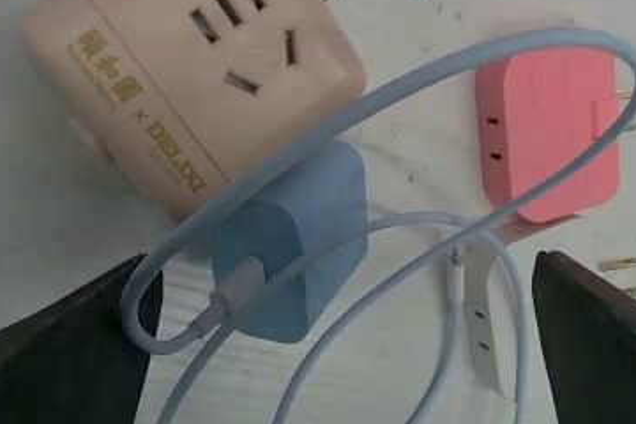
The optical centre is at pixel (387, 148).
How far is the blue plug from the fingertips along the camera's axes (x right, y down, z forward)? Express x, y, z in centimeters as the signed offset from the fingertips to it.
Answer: [-0.8, -1.2, 1.1]
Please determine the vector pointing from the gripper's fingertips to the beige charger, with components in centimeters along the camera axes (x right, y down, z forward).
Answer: [-3.2, -4.4, -0.7]
